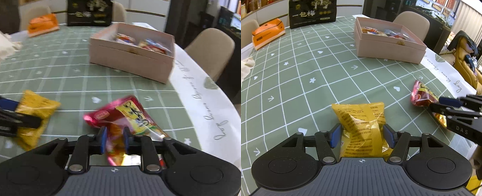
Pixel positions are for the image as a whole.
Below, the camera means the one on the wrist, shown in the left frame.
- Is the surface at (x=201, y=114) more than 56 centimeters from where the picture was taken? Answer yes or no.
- no
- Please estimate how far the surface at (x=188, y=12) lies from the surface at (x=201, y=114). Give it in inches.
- 123.0 inches
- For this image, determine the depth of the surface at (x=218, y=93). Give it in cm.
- 25.2 centimeters
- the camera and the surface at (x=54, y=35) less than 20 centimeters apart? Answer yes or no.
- no
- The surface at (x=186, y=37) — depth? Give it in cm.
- 191.9 centimeters
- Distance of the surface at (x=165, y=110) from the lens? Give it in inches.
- 9.2 inches
